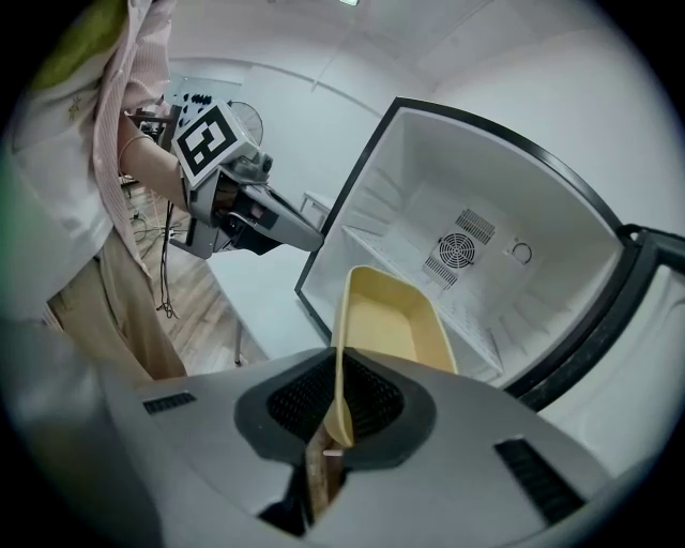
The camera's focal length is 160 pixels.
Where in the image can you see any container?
(x=391, y=321)

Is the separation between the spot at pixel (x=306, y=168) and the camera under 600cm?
yes

